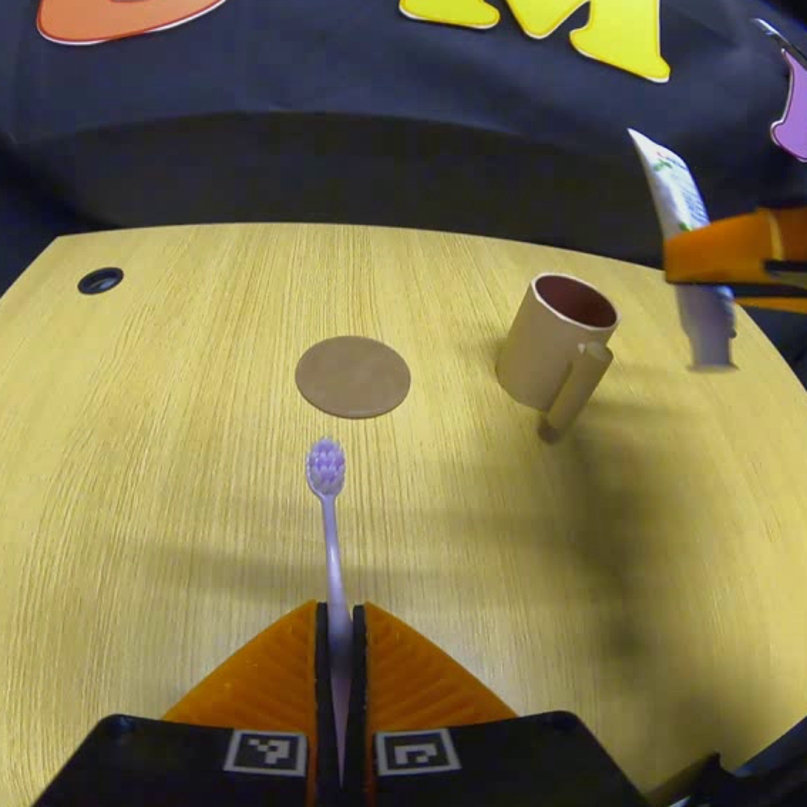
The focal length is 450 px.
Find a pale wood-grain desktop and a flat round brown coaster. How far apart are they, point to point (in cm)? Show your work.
Pale wood-grain desktop: at (121, 544), depth ≈ 25.5 cm
Flat round brown coaster: at (352, 376), depth ≈ 35.4 cm
Gap across the image ≈ 19.5 cm
Depth gap = 35.4 − 25.5 = 9.9 cm
Distance = √(gap across the image² + depth gap²) = √(19.5² + 9.9²) = 21.9 cm
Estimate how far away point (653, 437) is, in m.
0.346
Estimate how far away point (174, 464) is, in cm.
29.4
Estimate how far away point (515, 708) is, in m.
0.211
